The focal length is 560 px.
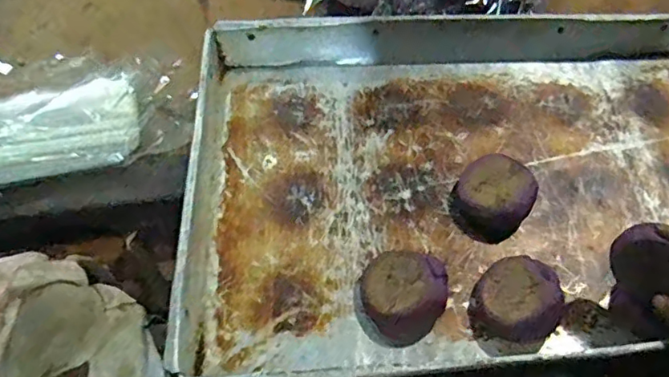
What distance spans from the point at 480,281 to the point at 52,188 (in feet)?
1.449

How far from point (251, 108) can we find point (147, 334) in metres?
0.271

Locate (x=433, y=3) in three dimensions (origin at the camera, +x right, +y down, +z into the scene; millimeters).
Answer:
(138, -256, 760)

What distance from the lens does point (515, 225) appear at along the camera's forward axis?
0.540 meters

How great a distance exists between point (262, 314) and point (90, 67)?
337mm

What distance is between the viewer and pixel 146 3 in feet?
2.771

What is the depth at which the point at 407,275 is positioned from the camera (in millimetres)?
503

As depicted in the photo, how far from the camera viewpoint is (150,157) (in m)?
0.631

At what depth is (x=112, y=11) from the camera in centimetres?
83.3

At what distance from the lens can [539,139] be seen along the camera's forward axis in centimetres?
63.5

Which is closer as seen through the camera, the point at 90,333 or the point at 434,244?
the point at 90,333

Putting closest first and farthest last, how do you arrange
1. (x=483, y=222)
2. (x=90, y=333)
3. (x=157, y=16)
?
1. (x=90, y=333)
2. (x=483, y=222)
3. (x=157, y=16)

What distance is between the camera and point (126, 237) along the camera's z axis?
607 millimetres

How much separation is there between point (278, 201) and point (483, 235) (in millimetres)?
212

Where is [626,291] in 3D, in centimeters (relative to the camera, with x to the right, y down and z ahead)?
(25.9, 9.1, 46.9)

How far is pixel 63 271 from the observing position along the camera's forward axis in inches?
20.99

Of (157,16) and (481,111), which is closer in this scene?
(481,111)

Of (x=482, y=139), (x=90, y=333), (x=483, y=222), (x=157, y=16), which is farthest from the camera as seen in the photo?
(x=157, y=16)

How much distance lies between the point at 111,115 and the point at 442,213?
369 mm

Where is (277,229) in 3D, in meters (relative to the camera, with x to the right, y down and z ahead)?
(-0.055, 0.041, 0.568)

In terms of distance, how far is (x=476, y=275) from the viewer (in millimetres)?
534

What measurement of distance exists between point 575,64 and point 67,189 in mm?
612
